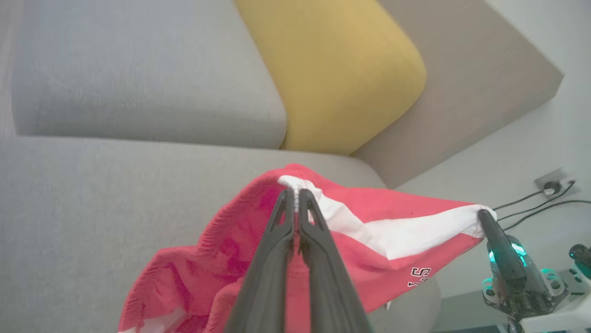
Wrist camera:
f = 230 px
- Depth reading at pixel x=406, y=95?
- 653 mm
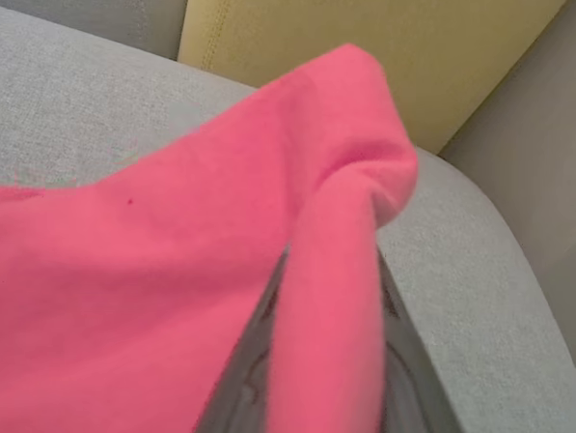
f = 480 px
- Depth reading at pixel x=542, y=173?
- 415 mm
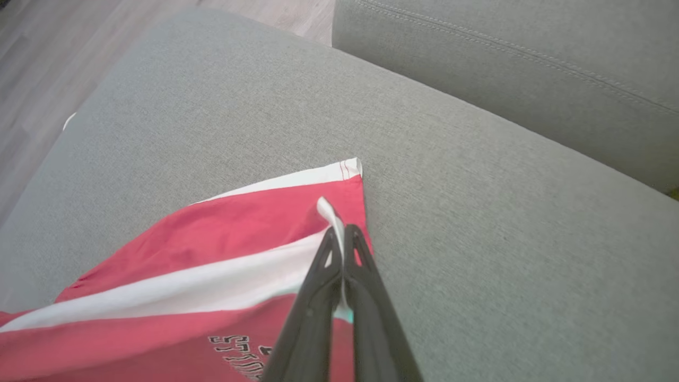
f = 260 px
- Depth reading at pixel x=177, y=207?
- 280 mm
